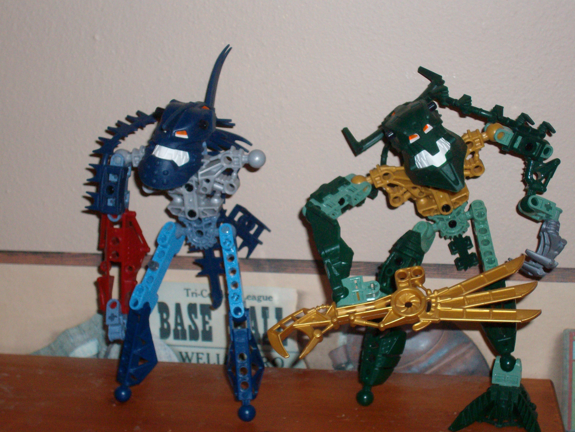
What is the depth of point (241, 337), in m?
0.604
